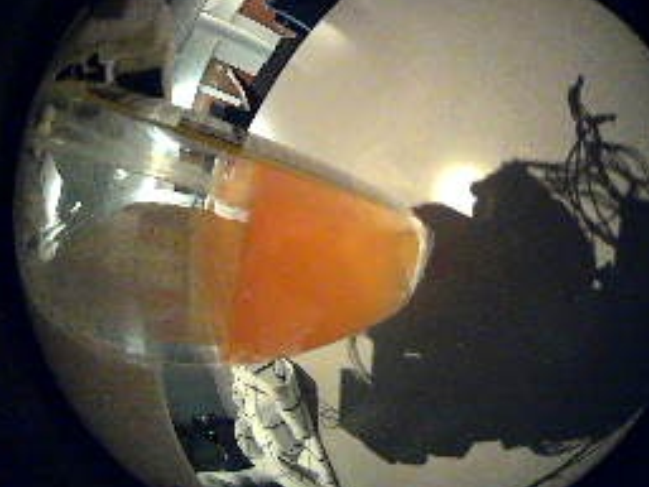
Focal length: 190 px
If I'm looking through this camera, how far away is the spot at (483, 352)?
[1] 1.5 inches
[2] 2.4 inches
[2] 2.4 inches
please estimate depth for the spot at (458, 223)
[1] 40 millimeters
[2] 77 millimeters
[2] 77 millimeters
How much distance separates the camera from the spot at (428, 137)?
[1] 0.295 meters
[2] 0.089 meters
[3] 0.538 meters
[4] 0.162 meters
[2] 0.089 meters
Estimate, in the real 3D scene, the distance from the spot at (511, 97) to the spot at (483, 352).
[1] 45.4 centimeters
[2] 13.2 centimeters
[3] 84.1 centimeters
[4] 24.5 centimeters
[2] 13.2 centimeters
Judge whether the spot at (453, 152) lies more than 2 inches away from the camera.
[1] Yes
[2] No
[1] Yes
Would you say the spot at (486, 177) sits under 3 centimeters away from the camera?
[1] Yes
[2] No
[2] No
